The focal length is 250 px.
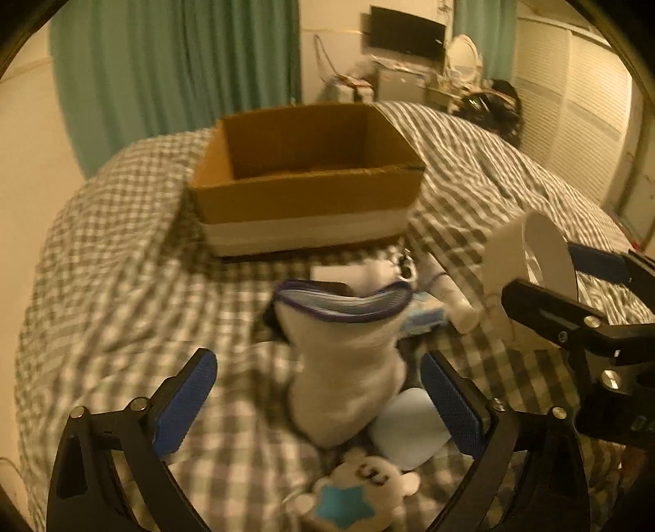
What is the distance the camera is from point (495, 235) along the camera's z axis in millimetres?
110

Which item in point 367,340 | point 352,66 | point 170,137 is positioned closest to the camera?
point 367,340

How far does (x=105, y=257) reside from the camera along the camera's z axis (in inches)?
8.88

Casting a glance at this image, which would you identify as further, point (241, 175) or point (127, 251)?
point (241, 175)

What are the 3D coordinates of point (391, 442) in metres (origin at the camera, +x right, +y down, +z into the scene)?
(0.045, 0.099, 0.126)

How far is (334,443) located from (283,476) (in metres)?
0.04

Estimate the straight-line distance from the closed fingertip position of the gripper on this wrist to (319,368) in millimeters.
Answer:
16

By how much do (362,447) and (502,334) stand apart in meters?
0.11

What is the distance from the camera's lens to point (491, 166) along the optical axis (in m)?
0.34

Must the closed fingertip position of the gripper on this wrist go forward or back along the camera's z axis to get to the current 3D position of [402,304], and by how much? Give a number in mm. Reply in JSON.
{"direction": "back", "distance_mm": 24}

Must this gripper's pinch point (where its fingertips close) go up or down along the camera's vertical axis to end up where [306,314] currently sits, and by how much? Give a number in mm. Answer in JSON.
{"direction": "up", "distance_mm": 20}

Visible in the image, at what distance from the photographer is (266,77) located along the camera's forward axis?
1605mm

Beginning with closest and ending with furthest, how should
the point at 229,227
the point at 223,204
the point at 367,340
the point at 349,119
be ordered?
the point at 367,340 → the point at 223,204 → the point at 229,227 → the point at 349,119

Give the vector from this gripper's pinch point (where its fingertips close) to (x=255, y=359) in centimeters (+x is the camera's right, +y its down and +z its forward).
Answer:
(-4.7, 2.4, 4.7)

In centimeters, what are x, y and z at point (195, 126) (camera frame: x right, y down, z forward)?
(-102.8, -128.4, 163.4)

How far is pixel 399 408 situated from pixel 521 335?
0.291ft

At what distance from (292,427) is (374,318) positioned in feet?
0.32

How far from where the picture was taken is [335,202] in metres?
0.22

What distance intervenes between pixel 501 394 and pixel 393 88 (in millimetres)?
2086

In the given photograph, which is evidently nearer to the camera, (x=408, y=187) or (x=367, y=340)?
(x=367, y=340)

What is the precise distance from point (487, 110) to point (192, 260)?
1607mm

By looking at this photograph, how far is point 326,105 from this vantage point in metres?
0.30

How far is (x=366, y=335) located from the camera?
103 mm

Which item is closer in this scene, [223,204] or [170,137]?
[223,204]

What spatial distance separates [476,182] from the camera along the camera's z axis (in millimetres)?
286

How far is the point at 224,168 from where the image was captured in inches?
11.88

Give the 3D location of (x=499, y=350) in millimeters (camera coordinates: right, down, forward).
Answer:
(122, 47, 133)
